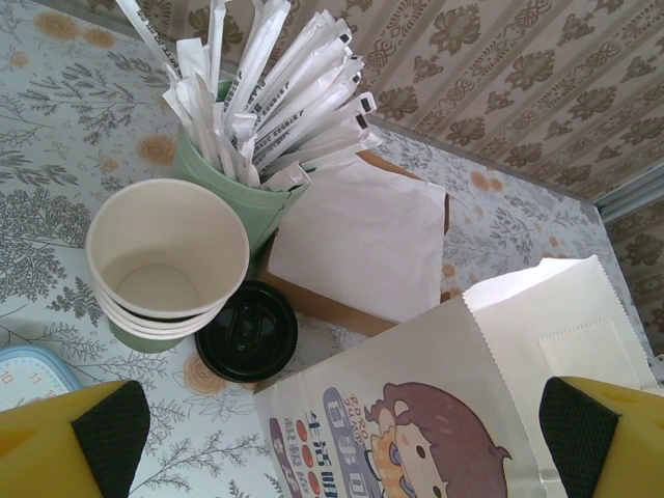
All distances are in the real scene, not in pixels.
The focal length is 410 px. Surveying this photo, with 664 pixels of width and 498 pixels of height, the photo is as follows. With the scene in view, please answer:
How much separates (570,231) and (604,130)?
18.5 cm

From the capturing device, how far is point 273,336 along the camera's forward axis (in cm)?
38.1

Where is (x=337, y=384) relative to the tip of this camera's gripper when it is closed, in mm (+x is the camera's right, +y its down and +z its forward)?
(-1, 45, 145)

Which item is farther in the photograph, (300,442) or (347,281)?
(347,281)

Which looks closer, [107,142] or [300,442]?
[300,442]

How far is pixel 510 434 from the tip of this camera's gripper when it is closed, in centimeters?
8.0

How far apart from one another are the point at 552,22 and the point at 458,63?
0.124 meters

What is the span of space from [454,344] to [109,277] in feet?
0.748

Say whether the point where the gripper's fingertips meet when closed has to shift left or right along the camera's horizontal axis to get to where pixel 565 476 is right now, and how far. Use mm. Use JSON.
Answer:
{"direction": "right", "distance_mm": 47}

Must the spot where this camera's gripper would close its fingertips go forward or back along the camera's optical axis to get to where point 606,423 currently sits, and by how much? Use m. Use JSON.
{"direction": "back", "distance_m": 0.021}

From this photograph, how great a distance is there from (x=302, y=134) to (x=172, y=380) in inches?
9.18

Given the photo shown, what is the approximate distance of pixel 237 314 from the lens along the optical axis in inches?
14.69

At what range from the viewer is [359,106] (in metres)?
0.289

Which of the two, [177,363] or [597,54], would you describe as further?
[597,54]

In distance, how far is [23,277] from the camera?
0.326 m

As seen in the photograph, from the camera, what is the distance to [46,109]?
395 mm

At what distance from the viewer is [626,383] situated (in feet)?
0.665

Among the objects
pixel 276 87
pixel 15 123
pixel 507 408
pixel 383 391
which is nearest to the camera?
pixel 507 408

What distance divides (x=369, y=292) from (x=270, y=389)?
14.5cm

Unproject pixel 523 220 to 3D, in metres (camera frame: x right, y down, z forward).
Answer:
(0.323, -0.050, 0.693)

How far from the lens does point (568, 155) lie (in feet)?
2.466

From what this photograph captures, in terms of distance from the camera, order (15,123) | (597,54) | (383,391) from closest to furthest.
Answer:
(383,391)
(15,123)
(597,54)

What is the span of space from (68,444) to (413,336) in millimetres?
135

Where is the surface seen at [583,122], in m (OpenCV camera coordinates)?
(0.421, -0.215, 0.679)

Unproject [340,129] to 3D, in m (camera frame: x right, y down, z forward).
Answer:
(0.004, -0.085, 0.286)

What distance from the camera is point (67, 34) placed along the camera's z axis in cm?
44.3

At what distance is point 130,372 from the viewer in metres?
0.332
